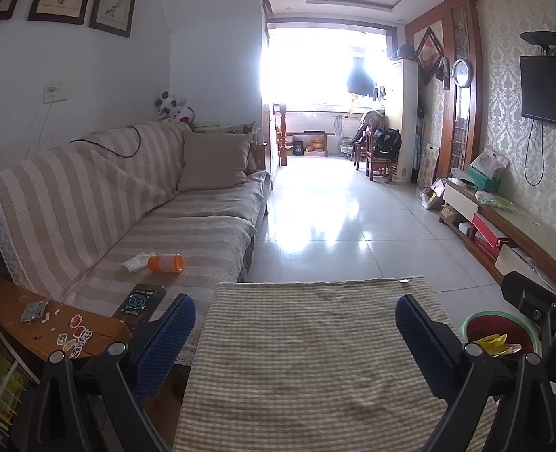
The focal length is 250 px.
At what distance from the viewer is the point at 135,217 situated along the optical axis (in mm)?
1091

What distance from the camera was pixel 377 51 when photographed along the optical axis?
3183 millimetres

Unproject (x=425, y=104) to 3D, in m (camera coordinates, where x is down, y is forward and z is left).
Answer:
(-1.571, 2.491, -1.853)

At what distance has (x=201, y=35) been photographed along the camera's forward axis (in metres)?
1.597

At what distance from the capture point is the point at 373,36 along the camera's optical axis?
9.917 feet

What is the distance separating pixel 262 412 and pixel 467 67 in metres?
2.675

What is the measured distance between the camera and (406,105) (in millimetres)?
2536

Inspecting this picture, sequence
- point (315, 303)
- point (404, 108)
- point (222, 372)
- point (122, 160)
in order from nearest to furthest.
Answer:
point (222, 372) < point (315, 303) < point (122, 160) < point (404, 108)

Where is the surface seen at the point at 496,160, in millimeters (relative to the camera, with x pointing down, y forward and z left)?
(-550, 1376, -1762)

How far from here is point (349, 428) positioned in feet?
0.881

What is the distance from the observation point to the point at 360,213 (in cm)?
212.0

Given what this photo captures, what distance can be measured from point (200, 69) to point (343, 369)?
2.229 meters

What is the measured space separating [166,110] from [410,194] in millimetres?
2644

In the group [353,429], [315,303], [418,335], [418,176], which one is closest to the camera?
[418,335]

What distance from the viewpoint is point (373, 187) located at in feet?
9.108

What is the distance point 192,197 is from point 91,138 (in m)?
0.728

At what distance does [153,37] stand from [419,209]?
2.849 metres

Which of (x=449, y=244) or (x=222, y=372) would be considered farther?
(x=449, y=244)

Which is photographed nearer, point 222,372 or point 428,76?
point 222,372

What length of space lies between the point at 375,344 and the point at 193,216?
1011 mm

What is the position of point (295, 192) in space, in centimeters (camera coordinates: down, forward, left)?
(-36.0, 265.1, -18.5)

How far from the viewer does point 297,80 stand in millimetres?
3736

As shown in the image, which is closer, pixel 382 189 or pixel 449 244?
pixel 449 244
